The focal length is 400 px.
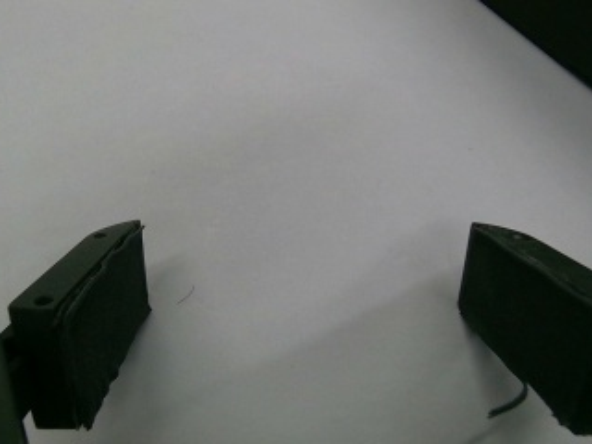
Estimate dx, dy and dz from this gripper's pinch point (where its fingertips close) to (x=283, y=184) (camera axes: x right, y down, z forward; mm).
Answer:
(-6, -18, 4)

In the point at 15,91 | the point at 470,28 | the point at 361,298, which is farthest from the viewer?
the point at 470,28

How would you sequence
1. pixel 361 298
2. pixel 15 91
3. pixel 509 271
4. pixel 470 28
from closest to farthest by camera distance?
pixel 509 271 → pixel 361 298 → pixel 15 91 → pixel 470 28

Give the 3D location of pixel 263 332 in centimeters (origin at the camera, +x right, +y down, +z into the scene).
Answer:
(-0.8, 2.7, 9.8)

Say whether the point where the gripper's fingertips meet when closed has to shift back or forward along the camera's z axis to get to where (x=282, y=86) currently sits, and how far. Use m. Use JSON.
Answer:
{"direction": "forward", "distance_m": 0.021}

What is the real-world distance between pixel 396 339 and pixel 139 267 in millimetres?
63

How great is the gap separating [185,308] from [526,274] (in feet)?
0.244

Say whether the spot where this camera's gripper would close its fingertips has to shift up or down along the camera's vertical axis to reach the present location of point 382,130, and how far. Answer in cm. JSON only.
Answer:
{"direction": "up", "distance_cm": 3.5}

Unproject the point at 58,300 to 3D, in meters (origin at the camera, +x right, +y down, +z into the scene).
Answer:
(-0.036, 0.012, 0.058)

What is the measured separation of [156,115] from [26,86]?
4.9 centimetres

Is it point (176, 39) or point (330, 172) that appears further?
point (176, 39)

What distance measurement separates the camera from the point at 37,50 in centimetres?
13.7

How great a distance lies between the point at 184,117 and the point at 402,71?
0.249 ft

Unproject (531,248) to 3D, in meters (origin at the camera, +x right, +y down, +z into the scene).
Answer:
(0.044, 0.005, 0.079)

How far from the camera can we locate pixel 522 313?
76mm

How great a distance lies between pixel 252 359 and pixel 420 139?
0.271ft

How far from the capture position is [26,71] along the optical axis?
133 millimetres

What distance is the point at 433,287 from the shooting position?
0.348ft

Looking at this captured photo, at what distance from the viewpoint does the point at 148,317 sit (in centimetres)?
9.7

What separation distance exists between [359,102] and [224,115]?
4.4 cm

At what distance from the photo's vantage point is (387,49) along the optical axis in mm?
145

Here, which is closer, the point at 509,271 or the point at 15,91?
the point at 509,271

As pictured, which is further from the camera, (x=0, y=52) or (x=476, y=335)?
(x=0, y=52)

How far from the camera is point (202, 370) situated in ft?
0.306

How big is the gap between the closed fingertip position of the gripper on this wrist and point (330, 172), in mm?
23

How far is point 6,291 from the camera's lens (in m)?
0.098

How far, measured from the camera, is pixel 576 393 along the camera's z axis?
66 millimetres
